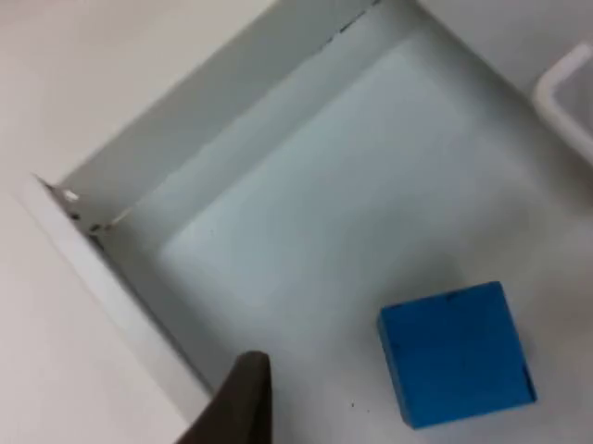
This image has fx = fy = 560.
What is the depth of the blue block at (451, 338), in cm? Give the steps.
Physical span ≈ 4.7 cm
Edge pixels: (441, 294), (470, 415)
Apparent span = sqrt((470 - 441)^2 + (415 - 294)^2) = 124 px
Distance = focal length * physical span / apparent span = 560 * 4.7 / 124 = 21.2 cm
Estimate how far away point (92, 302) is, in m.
0.30
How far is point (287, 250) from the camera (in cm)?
31.0
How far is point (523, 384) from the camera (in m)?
0.21
